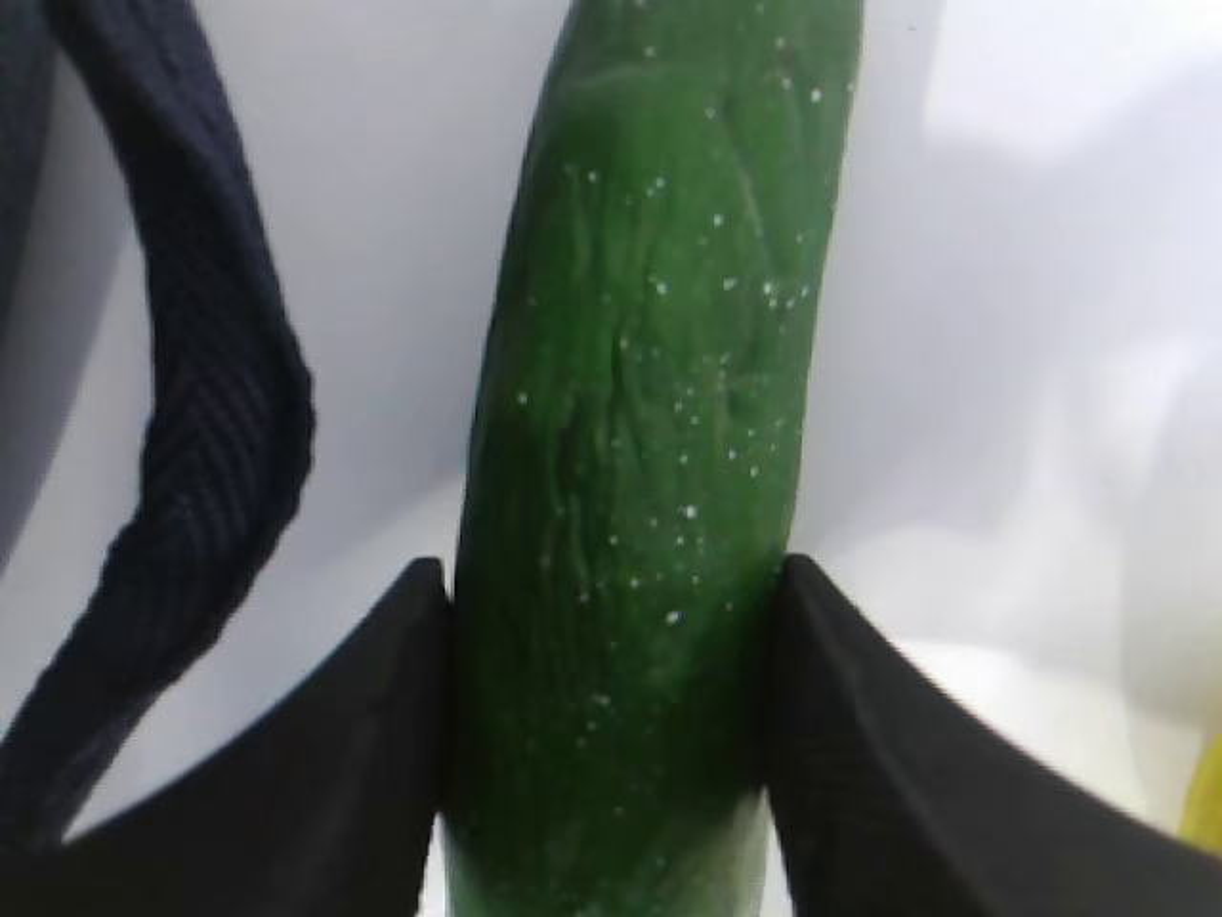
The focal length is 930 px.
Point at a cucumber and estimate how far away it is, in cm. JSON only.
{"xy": [642, 402], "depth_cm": 9.5}
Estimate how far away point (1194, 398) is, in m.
0.127
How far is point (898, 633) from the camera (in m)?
0.137
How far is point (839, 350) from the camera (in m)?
0.140
